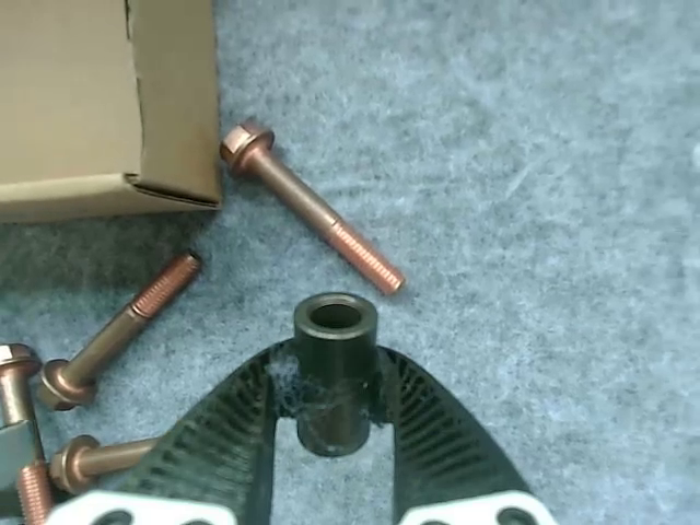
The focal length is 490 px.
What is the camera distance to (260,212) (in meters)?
0.17

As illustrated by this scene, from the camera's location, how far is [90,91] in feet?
0.60

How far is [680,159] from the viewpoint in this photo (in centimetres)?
14.8

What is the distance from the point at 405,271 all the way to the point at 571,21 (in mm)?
93

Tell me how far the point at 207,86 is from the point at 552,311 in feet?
0.44

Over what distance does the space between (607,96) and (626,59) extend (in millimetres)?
12

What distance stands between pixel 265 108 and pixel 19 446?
14.7 centimetres

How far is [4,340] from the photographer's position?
7.63 inches

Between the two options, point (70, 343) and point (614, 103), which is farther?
point (70, 343)

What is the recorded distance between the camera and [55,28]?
0.18 m

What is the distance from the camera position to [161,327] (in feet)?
0.60

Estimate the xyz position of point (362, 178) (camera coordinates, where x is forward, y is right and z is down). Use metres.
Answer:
(0.166, 0.000, -0.028)

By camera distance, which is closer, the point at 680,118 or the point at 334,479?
the point at 680,118

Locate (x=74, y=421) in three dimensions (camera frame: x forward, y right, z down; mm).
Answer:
(189, -110, 61)

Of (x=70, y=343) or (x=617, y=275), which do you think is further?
(x=70, y=343)

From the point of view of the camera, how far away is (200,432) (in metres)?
0.09

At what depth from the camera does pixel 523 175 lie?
15.6 centimetres

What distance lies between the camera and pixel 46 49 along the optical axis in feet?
0.61

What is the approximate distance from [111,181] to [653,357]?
162 mm

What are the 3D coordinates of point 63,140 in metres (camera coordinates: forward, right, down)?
(0.184, -0.111, -0.046)

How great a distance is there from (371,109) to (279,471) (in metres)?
0.13
